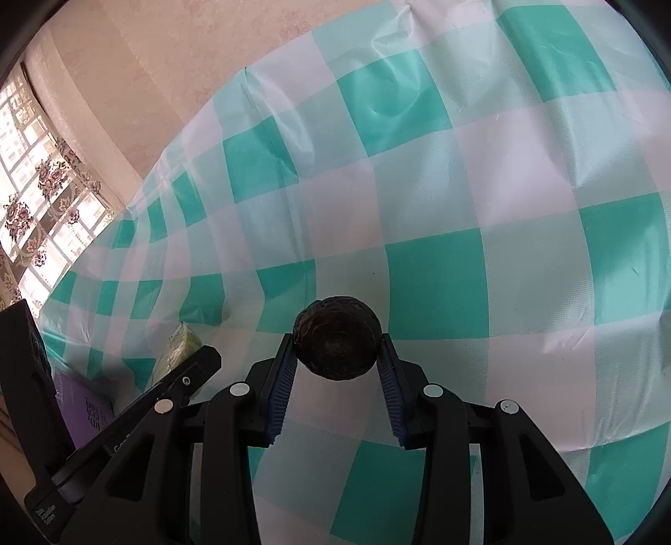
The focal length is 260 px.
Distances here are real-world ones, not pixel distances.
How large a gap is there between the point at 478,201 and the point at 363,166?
73 mm

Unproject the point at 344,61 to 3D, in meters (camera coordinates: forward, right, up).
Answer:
(0.117, 0.004, 0.132)

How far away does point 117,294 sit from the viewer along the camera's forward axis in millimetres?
285

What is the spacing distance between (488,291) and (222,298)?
228mm

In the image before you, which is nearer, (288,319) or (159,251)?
(288,319)

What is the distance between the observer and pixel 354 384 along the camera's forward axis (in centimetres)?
13.3

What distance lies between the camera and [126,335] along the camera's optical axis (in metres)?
0.251

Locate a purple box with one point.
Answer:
[86, 408]

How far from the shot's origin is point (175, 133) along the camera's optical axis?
24.15 inches

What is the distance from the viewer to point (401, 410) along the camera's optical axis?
0.071 meters

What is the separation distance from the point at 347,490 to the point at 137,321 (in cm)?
30.9

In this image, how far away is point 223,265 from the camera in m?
0.237

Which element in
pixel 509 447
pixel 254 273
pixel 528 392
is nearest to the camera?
pixel 509 447

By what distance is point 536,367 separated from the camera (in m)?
0.087

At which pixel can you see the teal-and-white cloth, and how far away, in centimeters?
[461,188], 12.1 centimeters

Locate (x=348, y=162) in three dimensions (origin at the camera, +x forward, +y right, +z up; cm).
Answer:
(15.5, 0.7, 7.4)

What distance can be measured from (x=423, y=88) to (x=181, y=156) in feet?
0.753

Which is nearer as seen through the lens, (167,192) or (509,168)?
(509,168)

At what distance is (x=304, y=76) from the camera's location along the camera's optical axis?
132mm
